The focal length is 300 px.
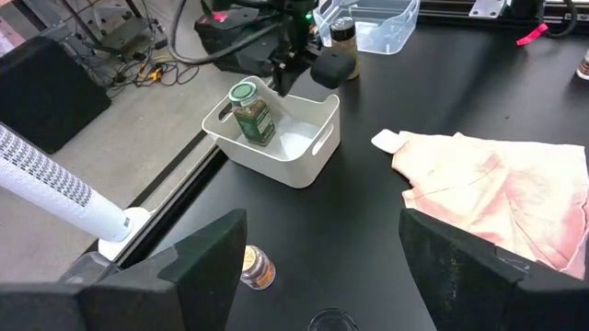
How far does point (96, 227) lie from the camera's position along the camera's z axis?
134.5 centimetres

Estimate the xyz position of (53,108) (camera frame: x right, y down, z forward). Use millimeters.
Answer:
(-1722, -420, 2086)

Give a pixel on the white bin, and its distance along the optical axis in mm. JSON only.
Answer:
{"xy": [304, 154], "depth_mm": 394}

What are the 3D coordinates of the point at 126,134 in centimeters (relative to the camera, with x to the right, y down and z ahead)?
(-122.0, -24.0, 211.8)

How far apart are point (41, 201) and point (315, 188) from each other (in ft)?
4.171

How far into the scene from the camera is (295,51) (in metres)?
0.381

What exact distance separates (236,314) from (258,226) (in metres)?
0.120

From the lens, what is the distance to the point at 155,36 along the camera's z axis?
295.4cm

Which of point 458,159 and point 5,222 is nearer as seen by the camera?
point 458,159

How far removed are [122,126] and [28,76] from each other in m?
0.599

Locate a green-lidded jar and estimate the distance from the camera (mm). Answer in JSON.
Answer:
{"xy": [252, 111], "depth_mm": 464}

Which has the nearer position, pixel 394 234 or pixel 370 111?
pixel 394 234

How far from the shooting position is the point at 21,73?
1878mm

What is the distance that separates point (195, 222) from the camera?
0.467 m

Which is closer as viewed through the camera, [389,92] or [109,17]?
[389,92]

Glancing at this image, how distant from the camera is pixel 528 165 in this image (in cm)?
38.4

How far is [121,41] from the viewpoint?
2879 millimetres

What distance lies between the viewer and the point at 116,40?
9.572 ft

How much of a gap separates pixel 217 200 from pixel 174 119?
5.925 ft
